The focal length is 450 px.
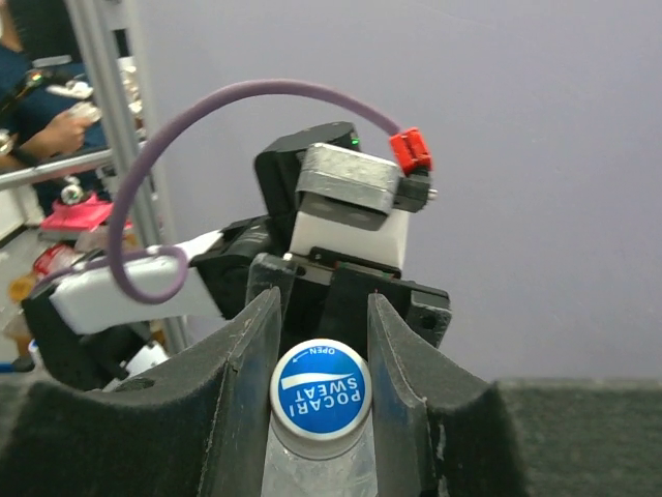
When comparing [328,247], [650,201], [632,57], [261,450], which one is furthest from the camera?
[650,201]

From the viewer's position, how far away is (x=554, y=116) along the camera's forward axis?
1.843 feet

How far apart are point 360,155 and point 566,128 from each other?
48.5cm

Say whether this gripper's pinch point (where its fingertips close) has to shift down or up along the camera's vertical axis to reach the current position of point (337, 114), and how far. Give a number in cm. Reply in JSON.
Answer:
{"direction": "up", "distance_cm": 20.2}

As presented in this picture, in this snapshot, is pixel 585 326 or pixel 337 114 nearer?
pixel 337 114

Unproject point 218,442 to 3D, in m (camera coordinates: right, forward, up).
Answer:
(-0.020, 0.079, -0.034)

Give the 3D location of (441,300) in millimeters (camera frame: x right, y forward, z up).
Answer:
(54, 221, -26)

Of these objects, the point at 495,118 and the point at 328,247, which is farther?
the point at 495,118

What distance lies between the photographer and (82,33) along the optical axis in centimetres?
56.8

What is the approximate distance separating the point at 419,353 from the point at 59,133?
1368mm

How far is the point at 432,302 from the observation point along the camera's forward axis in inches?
8.58

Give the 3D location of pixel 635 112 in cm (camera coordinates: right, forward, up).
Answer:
(37.8, 54.3, 16.9)

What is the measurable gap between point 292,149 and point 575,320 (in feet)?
2.004

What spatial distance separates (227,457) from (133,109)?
69.1 centimetres

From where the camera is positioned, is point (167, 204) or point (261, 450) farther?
point (167, 204)

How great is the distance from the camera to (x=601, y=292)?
2.182 feet

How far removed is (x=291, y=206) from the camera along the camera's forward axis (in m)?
0.306

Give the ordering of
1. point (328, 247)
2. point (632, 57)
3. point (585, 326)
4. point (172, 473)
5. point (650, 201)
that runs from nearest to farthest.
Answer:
point (172, 473) → point (328, 247) → point (632, 57) → point (650, 201) → point (585, 326)

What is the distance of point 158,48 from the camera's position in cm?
61.7

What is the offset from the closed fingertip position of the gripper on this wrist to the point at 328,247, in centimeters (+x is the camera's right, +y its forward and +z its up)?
(0.1, 8.4, 1.8)

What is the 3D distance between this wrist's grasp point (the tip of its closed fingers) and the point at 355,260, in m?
0.086

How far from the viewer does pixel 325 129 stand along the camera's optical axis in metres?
0.295

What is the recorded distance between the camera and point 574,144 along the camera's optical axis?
1.881 feet

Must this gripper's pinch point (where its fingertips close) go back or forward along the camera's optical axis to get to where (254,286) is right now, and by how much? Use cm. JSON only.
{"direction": "forward", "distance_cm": 7.0}

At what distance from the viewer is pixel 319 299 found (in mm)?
236

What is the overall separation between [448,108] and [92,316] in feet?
1.565

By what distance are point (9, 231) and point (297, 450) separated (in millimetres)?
3465
